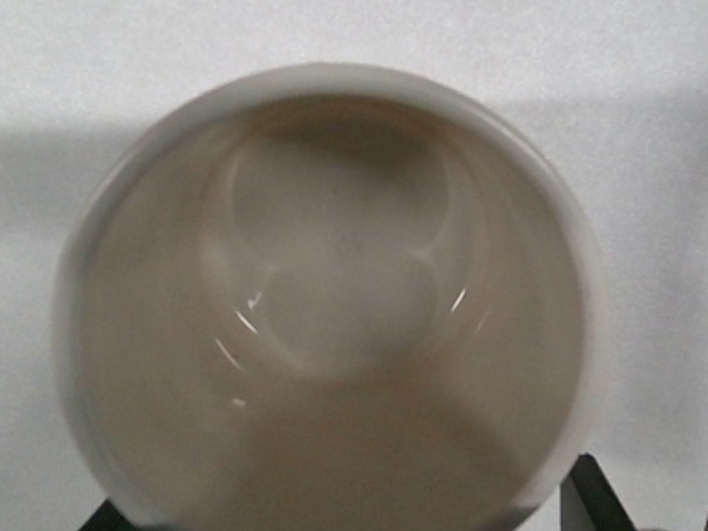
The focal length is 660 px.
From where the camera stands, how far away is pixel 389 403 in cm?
17.0

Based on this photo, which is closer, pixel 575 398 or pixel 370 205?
pixel 575 398

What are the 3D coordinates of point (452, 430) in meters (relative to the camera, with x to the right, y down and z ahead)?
(0.023, 0.038, 0.151)

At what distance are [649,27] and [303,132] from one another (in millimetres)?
102

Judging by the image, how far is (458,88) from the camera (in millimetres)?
179

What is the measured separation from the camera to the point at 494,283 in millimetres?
172

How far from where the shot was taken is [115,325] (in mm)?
125

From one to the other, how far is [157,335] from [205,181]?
1.75 inches

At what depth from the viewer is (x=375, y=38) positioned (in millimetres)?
176

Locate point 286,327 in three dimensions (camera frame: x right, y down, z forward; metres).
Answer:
(-0.018, 0.017, 0.185)

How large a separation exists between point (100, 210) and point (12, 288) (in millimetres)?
99

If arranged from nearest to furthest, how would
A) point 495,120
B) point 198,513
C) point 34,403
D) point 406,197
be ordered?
point 198,513
point 495,120
point 406,197
point 34,403

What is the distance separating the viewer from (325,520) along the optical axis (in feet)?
0.424

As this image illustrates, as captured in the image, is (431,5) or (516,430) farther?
(431,5)

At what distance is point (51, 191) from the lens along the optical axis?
0.187m

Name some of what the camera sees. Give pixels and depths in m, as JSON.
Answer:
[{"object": "mug", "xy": [328, 328], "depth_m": 0.186}]

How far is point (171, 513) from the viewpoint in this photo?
0.382 feet

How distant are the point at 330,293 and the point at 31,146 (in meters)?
0.091
